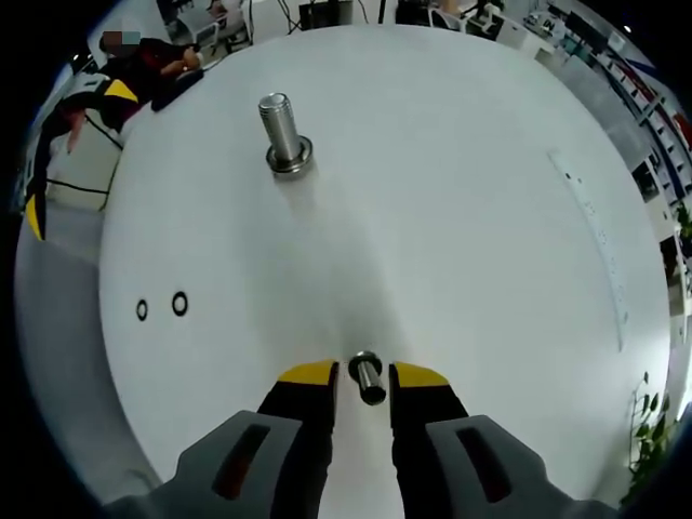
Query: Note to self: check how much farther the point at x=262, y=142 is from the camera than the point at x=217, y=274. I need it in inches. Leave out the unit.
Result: 1.2
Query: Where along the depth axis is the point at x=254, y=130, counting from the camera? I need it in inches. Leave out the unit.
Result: 7.1
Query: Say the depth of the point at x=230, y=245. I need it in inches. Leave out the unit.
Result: 5.9
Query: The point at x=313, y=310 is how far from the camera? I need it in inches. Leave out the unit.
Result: 5.5
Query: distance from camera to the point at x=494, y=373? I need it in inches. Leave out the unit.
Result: 5.1
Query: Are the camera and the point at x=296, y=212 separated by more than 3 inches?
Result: Yes.
